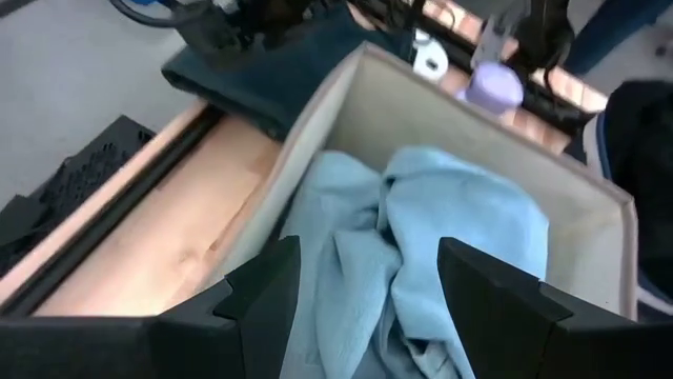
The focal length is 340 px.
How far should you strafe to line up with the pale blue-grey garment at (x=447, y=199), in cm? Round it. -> right: 6 centimetres
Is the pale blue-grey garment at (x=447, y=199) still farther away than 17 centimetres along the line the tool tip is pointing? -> no
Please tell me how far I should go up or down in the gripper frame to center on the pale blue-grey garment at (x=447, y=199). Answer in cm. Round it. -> down: 3 centimetres
